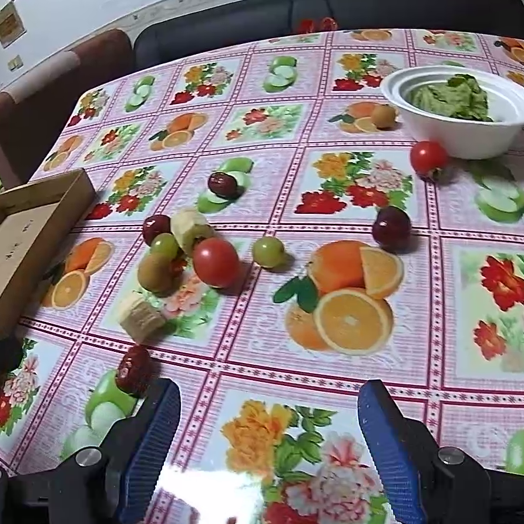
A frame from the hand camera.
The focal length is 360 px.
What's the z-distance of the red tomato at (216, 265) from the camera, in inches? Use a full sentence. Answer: The red tomato at (216, 265) appears at a camera distance of 9.2 in.
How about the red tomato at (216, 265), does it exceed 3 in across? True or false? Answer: False.
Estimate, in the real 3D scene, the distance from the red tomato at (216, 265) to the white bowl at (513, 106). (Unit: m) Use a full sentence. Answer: The distance of the red tomato at (216, 265) from the white bowl at (513, 106) is about 0.310 m.
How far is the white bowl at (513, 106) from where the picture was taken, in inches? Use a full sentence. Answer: From where the picture was taken, the white bowl at (513, 106) is about 9.8 in away.
